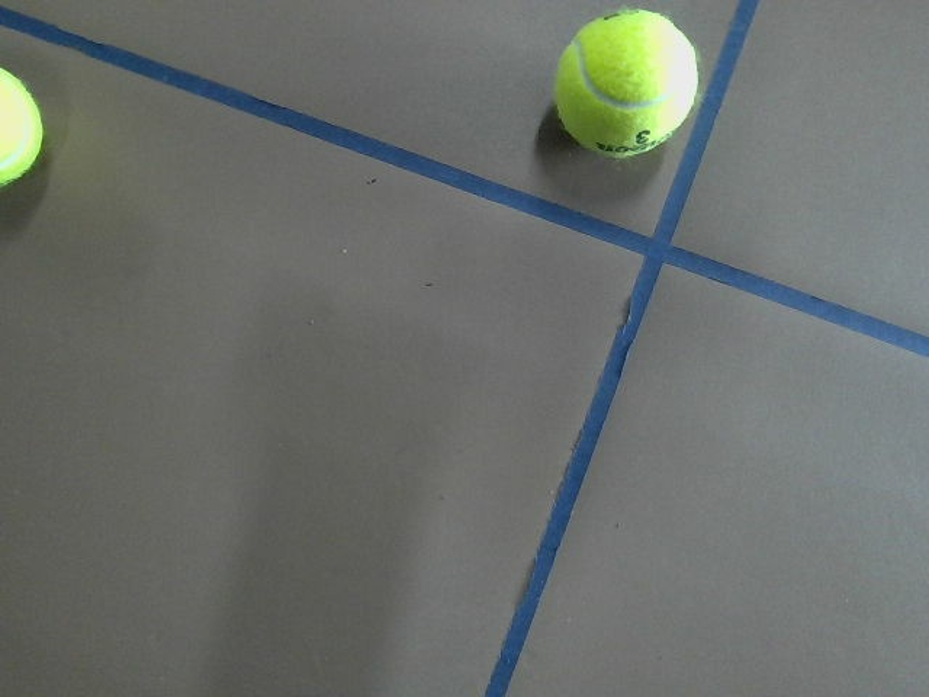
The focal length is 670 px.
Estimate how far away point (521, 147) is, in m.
0.37
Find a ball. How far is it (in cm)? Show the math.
Location: (627, 68)
Opposite edges: (576, 34), (673, 130)
Apparent size = √((673 − 576)² + (130 − 34)²) = 136 px
Physical size ≈ 6.5 cm
Distance = focal length × physical size / apparent size = 670 × 6.5 / 136 = 32.0 cm
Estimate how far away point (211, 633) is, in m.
0.36
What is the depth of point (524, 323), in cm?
36.3
